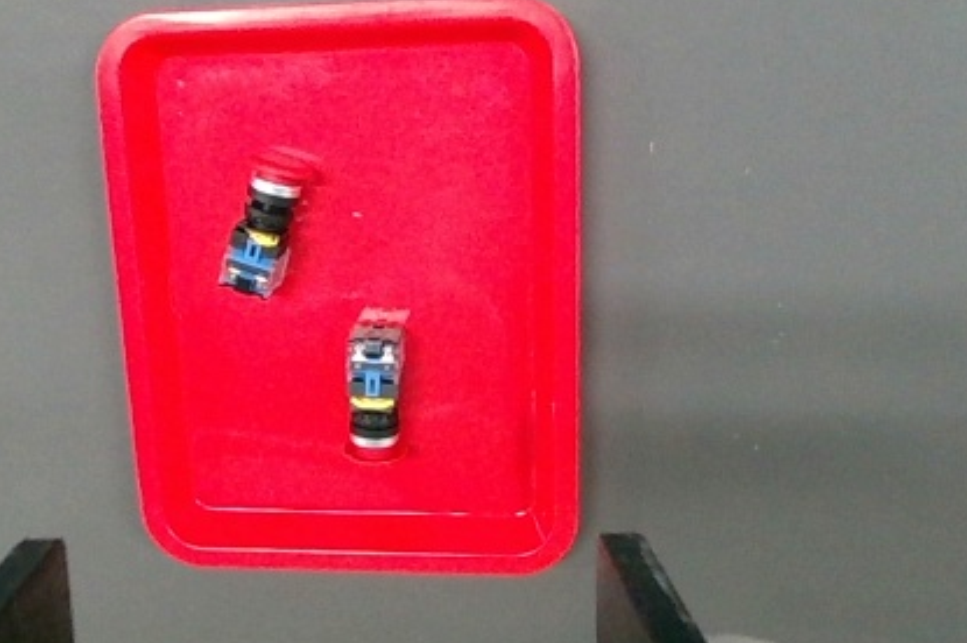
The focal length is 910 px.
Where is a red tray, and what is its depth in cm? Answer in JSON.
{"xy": [429, 110], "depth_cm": 50.8}
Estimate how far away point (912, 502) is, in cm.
52.2
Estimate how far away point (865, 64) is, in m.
0.478
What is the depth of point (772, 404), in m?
0.520
